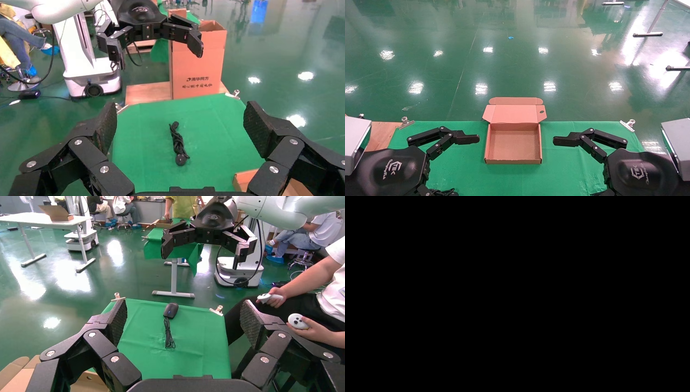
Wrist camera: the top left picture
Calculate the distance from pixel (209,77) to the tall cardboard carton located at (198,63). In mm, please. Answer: ~164 mm
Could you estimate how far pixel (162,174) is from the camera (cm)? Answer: ~64.1 cm
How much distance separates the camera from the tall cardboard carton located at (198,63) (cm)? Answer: ~157.2 cm
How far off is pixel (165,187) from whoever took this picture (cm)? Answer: ~60.2 cm
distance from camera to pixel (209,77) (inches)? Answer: ~65.1 in
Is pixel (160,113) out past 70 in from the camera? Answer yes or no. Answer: no
